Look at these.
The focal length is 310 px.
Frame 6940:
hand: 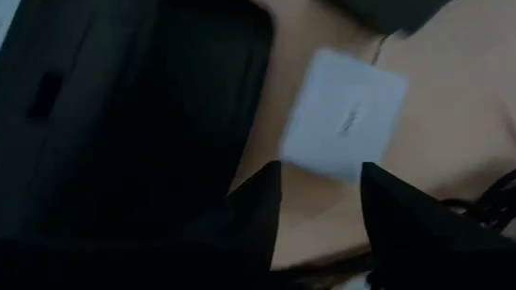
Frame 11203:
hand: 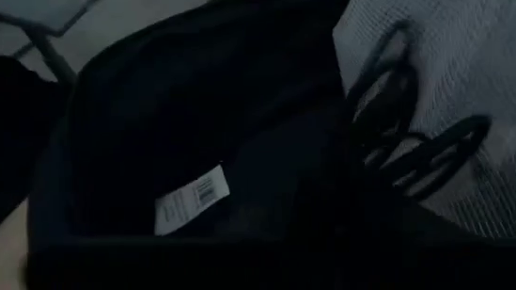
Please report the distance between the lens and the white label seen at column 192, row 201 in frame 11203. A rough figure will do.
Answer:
8 inches
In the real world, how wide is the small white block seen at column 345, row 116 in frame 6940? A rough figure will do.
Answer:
2 inches
